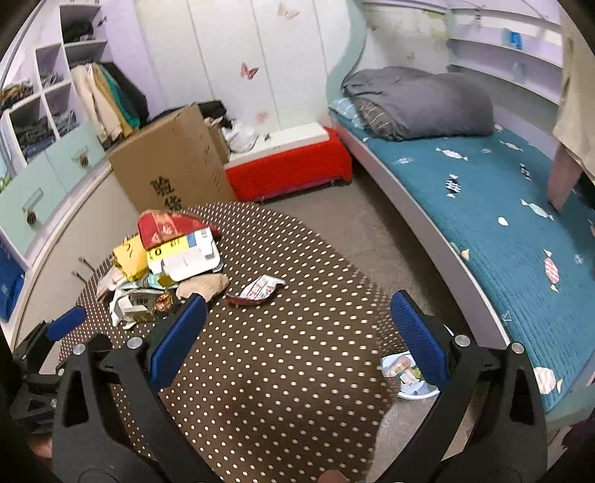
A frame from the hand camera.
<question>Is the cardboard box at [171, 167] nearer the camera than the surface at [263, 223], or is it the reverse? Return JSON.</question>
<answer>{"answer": "surface at [263, 223]"}</answer>
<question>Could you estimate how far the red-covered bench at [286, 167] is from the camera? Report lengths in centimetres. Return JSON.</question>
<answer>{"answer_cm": 141.1}</answer>
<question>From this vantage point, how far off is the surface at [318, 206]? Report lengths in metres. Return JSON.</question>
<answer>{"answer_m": 1.483}</answer>
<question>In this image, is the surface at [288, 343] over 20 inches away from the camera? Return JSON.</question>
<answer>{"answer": false}</answer>
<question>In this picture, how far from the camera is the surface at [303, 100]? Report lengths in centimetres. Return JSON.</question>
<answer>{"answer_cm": 145.9}</answer>
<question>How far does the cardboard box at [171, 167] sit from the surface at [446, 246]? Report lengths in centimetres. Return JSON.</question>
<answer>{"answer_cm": 112.9}</answer>
